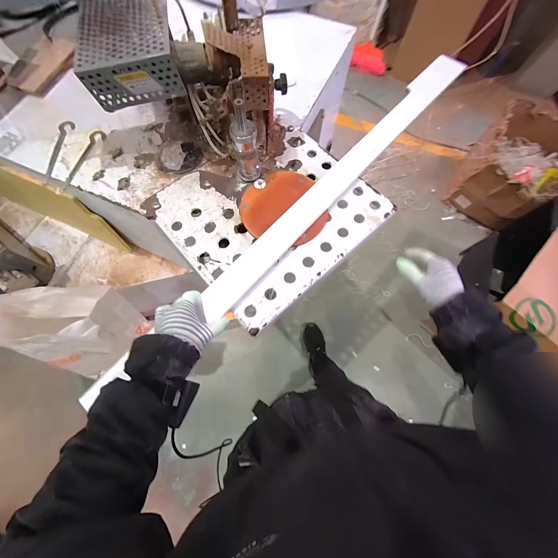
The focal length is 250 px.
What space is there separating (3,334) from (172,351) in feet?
2.300

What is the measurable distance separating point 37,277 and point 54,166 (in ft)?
1.383

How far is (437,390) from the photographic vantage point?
1162mm

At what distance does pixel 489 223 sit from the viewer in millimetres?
1465

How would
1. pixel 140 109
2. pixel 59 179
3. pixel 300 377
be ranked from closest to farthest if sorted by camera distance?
1. pixel 59 179
2. pixel 140 109
3. pixel 300 377

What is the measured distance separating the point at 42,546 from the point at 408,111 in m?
0.937

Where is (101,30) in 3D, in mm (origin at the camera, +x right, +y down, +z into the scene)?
(-320, -447, 454)

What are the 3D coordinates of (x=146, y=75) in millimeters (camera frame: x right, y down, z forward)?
(-241, -369, 456)

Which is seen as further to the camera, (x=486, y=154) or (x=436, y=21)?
(x=436, y=21)

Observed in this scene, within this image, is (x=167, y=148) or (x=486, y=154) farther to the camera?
(x=486, y=154)

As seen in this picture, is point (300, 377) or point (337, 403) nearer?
point (337, 403)

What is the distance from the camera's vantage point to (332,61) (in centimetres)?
76.1

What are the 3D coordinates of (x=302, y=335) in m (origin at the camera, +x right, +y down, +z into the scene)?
(0.123, 0.300, 1.323)

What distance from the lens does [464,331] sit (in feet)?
1.232

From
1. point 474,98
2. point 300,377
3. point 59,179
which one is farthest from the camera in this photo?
point 474,98

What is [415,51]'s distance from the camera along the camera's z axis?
1.752m

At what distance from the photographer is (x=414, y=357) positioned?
124.6 centimetres

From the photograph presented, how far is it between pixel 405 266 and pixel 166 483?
4.298 feet

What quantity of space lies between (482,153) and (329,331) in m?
1.213

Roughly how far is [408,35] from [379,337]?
6.788 ft

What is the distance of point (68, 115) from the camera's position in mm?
683

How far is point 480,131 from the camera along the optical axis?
160.8 centimetres

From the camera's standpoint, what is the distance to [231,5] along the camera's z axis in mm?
446
